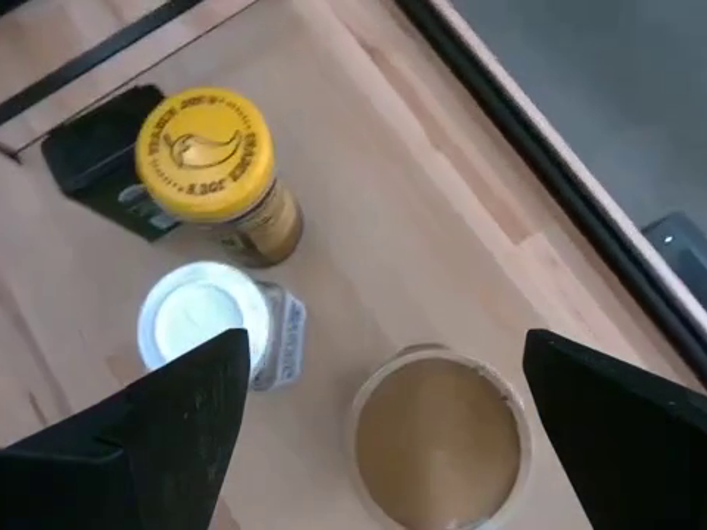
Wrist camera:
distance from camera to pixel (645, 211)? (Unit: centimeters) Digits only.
124
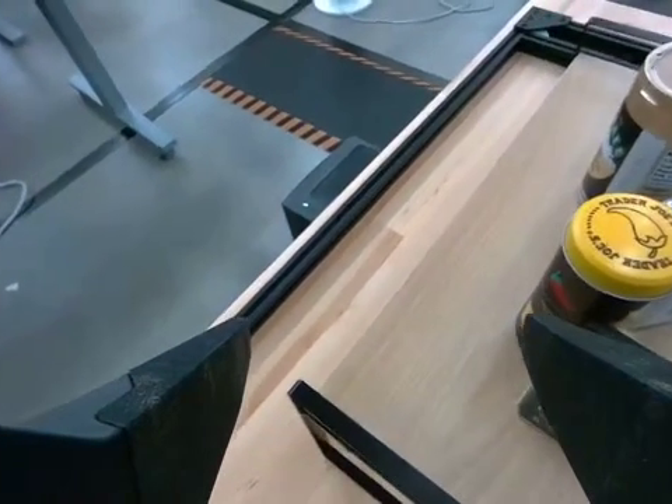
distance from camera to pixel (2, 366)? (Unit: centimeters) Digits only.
136
